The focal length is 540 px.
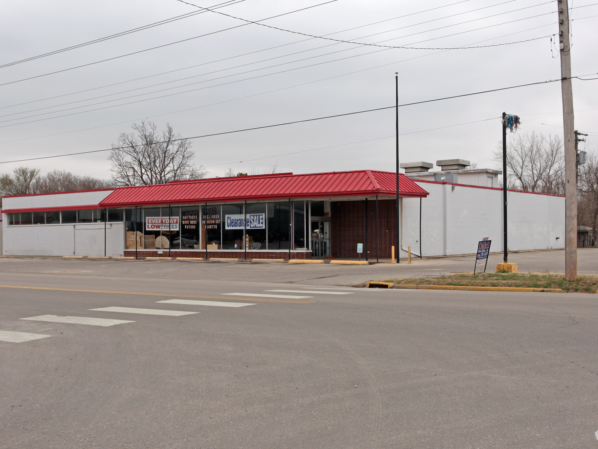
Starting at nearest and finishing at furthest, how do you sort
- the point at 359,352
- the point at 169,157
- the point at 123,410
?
the point at 123,410 < the point at 359,352 < the point at 169,157

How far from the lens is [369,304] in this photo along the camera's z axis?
11.9m

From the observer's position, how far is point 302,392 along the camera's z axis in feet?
18.2

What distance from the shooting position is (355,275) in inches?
843

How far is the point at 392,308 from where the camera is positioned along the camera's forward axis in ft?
37.0

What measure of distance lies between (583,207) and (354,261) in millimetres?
45742

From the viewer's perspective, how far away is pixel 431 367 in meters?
6.44

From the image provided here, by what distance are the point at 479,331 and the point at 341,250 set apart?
80.4 ft

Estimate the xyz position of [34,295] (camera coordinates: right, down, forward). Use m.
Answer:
(-7.13, 1.92, 14.43)

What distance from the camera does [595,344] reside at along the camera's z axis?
24.8 feet

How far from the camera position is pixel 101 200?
3856cm

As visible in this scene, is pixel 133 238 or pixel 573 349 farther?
pixel 133 238

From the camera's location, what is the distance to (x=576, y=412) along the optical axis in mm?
4902

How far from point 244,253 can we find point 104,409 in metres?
26.9

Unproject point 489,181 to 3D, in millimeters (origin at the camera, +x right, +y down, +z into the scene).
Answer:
(15002, -3387, 43177)

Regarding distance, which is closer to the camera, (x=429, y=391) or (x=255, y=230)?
(x=429, y=391)

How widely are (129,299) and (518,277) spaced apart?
454 inches

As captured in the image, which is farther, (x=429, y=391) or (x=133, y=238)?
(x=133, y=238)

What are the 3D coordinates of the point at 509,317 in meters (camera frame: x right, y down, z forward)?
(3.78, 1.68, 9.89)

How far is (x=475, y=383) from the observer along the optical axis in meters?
5.80

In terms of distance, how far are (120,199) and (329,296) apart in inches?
1043

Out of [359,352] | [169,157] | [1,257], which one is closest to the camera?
[359,352]

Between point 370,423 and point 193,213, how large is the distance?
30547 mm
